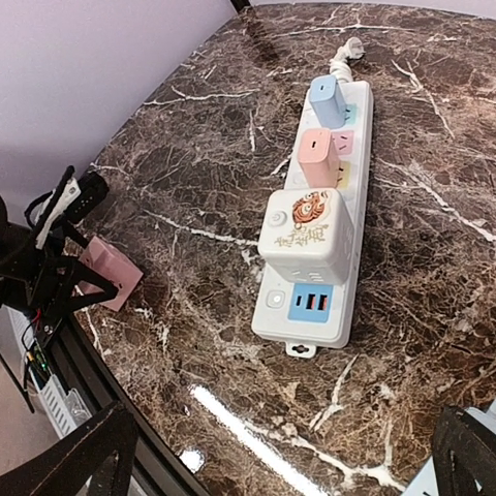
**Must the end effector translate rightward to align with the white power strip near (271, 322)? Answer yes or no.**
no

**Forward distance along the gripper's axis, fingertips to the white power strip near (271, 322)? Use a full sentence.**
The axial distance from the jaws to the white power strip near (271, 322) is 6.7 inches.

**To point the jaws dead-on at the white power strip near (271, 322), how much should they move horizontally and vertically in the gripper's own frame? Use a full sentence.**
It's 0.5 inches left and 3.6 inches down in the gripper's frame.

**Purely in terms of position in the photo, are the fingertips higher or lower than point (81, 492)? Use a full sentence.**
The fingertips are higher in the photo.

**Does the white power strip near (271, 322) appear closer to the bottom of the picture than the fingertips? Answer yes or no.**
No.

